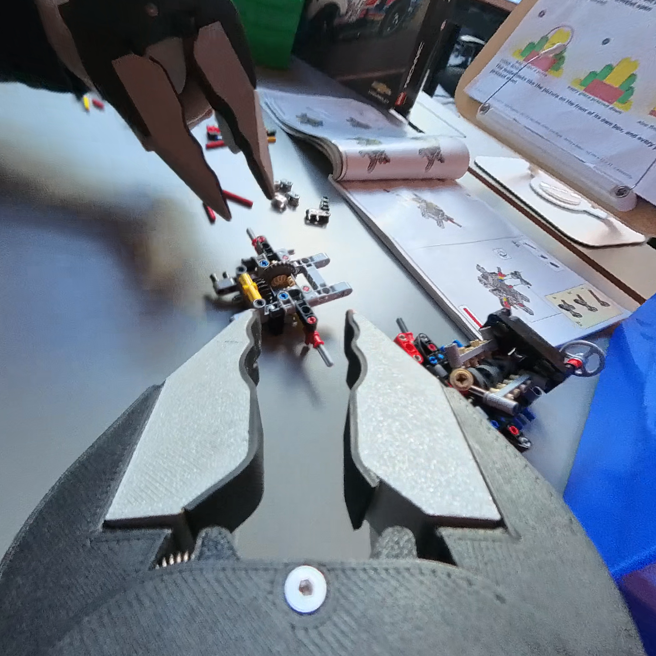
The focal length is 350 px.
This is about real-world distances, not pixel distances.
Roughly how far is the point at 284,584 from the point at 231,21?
284 mm

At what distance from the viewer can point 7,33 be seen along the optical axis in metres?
0.227

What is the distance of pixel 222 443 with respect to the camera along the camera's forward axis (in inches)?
2.91

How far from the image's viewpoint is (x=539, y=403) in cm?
25.5

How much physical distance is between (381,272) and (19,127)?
352 millimetres

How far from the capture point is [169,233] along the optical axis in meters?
0.270

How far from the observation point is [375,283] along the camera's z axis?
29.9 cm

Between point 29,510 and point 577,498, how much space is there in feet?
0.855

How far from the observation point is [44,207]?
0.822ft

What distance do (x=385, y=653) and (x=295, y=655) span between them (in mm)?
11

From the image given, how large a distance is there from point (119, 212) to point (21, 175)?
0.084 meters

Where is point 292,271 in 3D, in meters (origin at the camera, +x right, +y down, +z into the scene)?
(-0.026, -0.037, 0.242)

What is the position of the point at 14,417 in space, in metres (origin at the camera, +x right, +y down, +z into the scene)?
(-0.148, 0.043, 0.152)

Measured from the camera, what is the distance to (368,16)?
0.601 metres

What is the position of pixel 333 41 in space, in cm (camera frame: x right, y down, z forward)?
(0.5, -50.3, 65.6)

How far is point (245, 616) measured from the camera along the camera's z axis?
44mm

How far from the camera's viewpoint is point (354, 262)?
0.311 meters

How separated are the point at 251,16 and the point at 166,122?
19.45 inches
